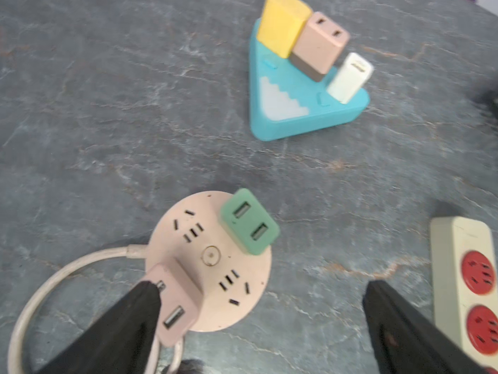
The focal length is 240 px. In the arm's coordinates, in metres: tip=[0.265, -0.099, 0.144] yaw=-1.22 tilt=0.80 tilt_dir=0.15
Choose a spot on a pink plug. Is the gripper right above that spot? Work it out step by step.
Pink plug: pixel (174, 301)
Where the gripper would land: (231, 266)
Error right in the picture ≈ -0.038 m
Error up in the picture ≈ -0.014 m
Picture right, in the arm's axes = (cos(yaw), sin(yaw)) = (cos(-1.22), sin(-1.22)) = (0.344, -0.939)
Picture up, in the arm's axes = (-sin(yaw), cos(yaw)) = (0.939, 0.344)
Move = error right × picture right + error up × picture up = -0.038 × (0.344, -0.939) + (-0.014) × (0.939, 0.344) = (-0.026, 0.031) m
Target = tip + move = (0.265, -0.099) + (-0.026, 0.031) = (0.239, -0.068) m
Length of the move = √((-0.026)² + 0.031²) = 0.040 m
Lined up (within 0.02 m)? 0.040 ≥ 0.02, so no
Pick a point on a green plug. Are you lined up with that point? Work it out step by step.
Green plug: pixel (248, 222)
Where the gripper would land: (231, 266)
Error right in the picture ≈ 0.006 m
Error up in the picture ≈ 0.030 m
Picture right, in the arm's axes = (cos(yaw), sin(yaw)) = (cos(-1.22), sin(-1.22)) = (0.344, -0.939)
Picture up, in the arm's axes = (-sin(yaw), cos(yaw)) = (0.939, 0.344)
Move = error right × picture right + error up × picture up = 0.006 × (0.344, -0.939) + 0.030 × (0.939, 0.344) = (0.030, 0.005) m
Target = tip + move = (0.265, -0.099) + (0.030, 0.005) = (0.295, -0.094) m
Length of the move = √(0.030² + 0.005²) = 0.030 m
Lined up (within 0.02 m)? 0.030 ≥ 0.02, so no
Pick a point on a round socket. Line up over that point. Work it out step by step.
Round socket: pixel (206, 269)
Where the gripper would land: (231, 266)
Error right in the picture ≈ -0.020 m
Error up in the picture ≈ -0.002 m
Picture right, in the arm's axes = (cos(yaw), sin(yaw)) = (cos(-1.22), sin(-1.22)) = (0.344, -0.939)
Picture up, in the arm's axes = (-sin(yaw), cos(yaw)) = (0.939, 0.344)
Move = error right × picture right + error up × picture up = -0.020 × (0.344, -0.939) + (-0.002) × (0.939, 0.344) = (-0.009, 0.018) m
Target = tip + move = (0.265, -0.099) + (-0.009, 0.018) = (0.256, -0.081) m
Length of the move = √((-0.009)² + 0.018²) = 0.02012 m
Lined up before the move (within 0.02 m)? 0.02012 ≥ 0.02, so no
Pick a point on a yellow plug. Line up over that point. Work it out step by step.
Yellow plug: pixel (282, 22)
Where the gripper would land: (231, 266)
Error right in the picture ≈ 0.037 m
Error up in the picture ≈ 0.198 m
Picture right, in the arm's axes = (cos(yaw), sin(yaw)) = (cos(-1.22), sin(-1.22)) = (0.344, -0.939)
Picture up, in the arm's axes = (-sin(yaw), cos(yaw)) = (0.939, 0.344)
Move = error right × picture right + error up × picture up = 0.037 × (0.344, -0.939) + 0.198 × (0.939, 0.344) = (0.199, 0.033) m
Target = tip + move = (0.265, -0.099) + (0.199, 0.033) = (0.464, -0.066) m
Length of the move = √(0.199² + 0.033²) = 0.202 m
Lined up before the move (within 0.02 m)? 0.202 ≥ 0.02, so no
